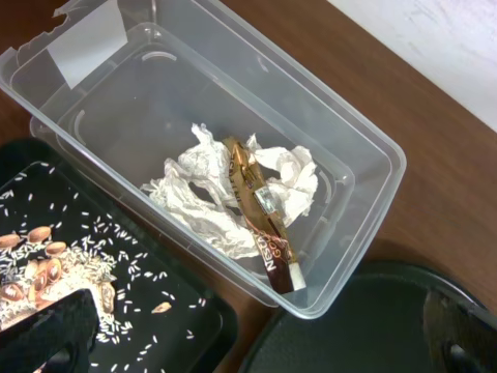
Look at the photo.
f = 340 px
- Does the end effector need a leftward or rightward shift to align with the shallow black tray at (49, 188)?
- Left
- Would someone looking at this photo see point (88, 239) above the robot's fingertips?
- Yes
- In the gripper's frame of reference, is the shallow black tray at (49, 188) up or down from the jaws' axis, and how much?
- 0.073 meters down
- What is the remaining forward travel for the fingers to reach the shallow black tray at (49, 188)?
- 0.223 meters
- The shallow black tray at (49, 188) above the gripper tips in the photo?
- Yes
